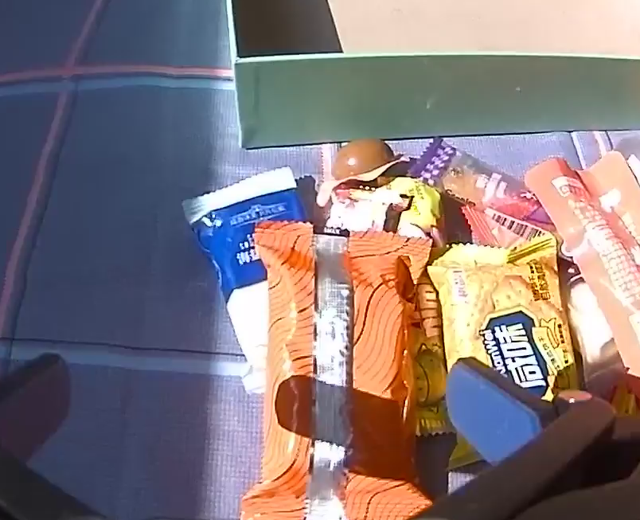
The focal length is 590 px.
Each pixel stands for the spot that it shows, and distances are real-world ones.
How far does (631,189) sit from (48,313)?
275mm

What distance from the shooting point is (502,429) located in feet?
0.375

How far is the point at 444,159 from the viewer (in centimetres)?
26.9

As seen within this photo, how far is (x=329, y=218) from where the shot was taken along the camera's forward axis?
0.854ft

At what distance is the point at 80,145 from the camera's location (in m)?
0.294

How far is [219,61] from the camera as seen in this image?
1.079ft

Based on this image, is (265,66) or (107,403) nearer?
(107,403)

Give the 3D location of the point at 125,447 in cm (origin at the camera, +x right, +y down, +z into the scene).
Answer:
(-7.5, 7.6, 21.8)

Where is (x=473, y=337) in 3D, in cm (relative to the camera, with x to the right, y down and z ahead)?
(5.9, 3.0, 22.3)

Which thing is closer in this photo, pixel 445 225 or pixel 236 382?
pixel 236 382

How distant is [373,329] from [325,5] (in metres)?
0.240

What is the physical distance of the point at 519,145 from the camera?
0.311 meters

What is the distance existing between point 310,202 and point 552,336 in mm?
128

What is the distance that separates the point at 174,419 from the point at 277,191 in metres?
0.113

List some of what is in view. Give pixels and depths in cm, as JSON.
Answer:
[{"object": "orange packet", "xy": [341, 342], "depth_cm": 21.2}, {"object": "plaid-clothed table", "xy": [106, 215], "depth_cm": 27.3}, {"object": "empty green tray", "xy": [502, 96], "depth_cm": 28.7}]

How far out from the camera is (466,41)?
35.3 centimetres

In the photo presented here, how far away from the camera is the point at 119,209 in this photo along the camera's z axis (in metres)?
0.275

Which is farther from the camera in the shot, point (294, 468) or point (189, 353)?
point (189, 353)
